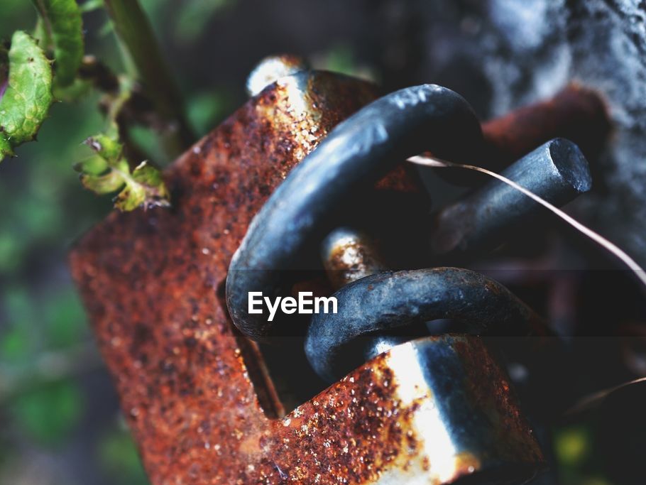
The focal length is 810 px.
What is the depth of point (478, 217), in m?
0.133
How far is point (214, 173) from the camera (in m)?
0.140
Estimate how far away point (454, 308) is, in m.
0.113
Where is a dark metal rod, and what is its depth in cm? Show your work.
Position in the image: (341, 184)
Endpoints: (226, 290), (448, 90)
Size in pixels = sqrt((448 - 226)^2 + (290 - 90)^2) = 299 px
Real size: about 4.0 cm
Distance = focal length * real size / size in pixels = 810 * 4.0 / 299 = 10.8 cm
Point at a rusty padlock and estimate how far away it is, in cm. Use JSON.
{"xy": [231, 405], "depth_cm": 13.6}
